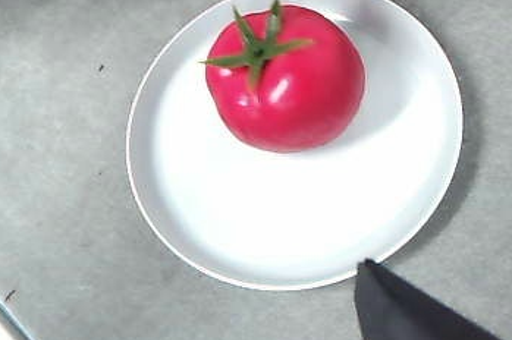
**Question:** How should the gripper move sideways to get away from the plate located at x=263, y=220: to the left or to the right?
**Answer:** left

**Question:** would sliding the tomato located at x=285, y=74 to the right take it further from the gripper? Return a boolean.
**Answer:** true

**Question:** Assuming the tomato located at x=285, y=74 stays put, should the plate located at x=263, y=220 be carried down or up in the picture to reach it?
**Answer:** up

